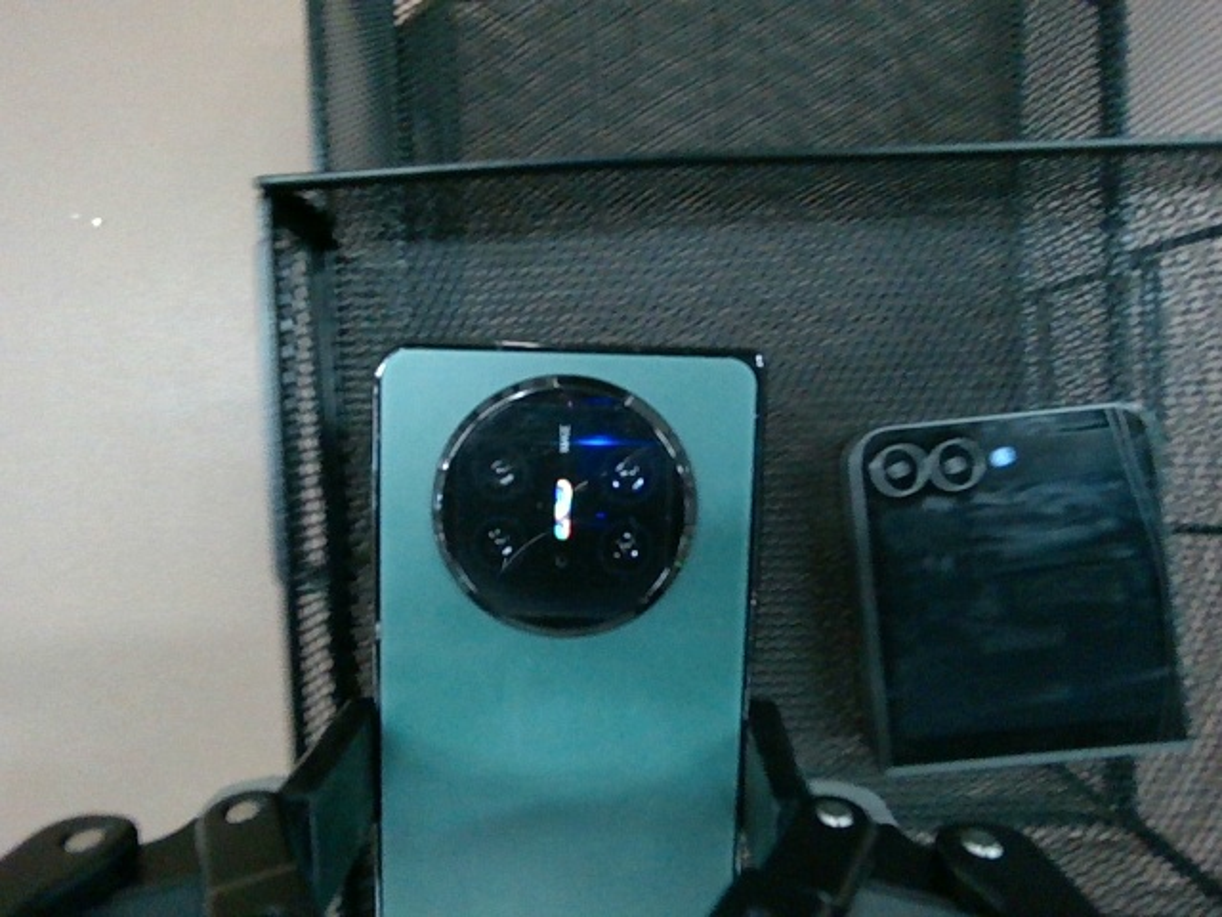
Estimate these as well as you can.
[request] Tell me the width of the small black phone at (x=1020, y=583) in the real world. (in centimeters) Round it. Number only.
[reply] 7
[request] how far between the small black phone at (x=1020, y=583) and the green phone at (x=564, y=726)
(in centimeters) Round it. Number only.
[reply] 11
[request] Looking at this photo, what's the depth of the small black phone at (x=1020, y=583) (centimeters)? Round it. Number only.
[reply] 17
